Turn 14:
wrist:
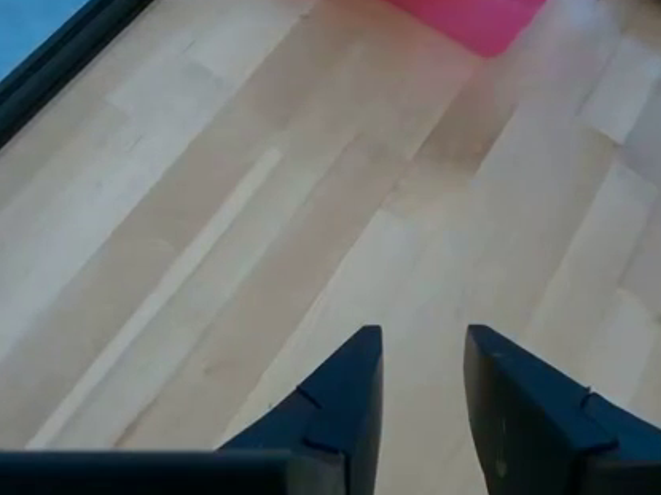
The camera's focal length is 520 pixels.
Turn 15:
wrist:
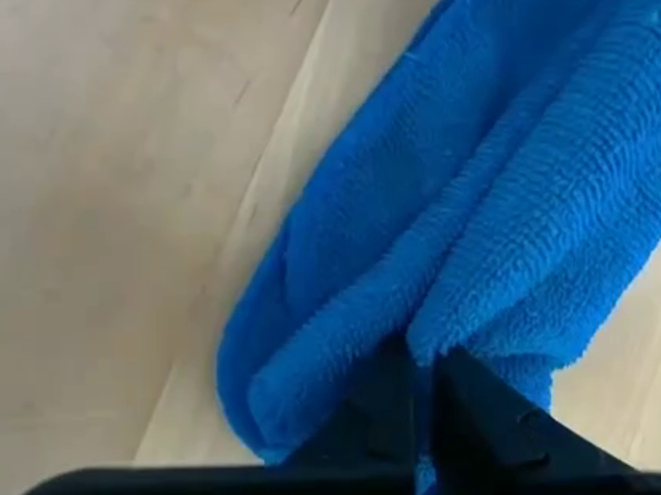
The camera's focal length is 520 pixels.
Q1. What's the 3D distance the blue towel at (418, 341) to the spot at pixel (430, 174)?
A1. 36mm or so.

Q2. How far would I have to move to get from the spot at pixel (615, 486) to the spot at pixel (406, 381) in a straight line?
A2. approx 46mm

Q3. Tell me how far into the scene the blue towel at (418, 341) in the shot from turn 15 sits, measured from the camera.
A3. The depth is 93mm.

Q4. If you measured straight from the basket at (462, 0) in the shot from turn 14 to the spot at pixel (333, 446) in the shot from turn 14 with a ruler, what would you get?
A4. 440mm or so.

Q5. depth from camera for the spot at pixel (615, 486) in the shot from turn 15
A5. Depth: 33mm.

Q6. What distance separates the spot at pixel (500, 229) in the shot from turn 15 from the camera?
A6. Maybe 94mm.

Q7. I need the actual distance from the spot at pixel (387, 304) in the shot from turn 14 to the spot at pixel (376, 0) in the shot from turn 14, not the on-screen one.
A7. I'd say 264mm.

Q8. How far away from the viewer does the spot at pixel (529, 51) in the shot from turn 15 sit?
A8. It's 108mm away.

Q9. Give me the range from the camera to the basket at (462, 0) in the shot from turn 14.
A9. The depth is 423mm.

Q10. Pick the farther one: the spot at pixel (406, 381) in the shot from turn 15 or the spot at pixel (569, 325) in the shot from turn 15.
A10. My answer is the spot at pixel (569, 325) in the shot from turn 15.

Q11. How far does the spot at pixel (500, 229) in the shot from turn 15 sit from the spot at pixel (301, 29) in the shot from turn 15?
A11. I'd say 55mm.

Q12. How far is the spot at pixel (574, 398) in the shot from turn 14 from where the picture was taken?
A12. That's 70mm.

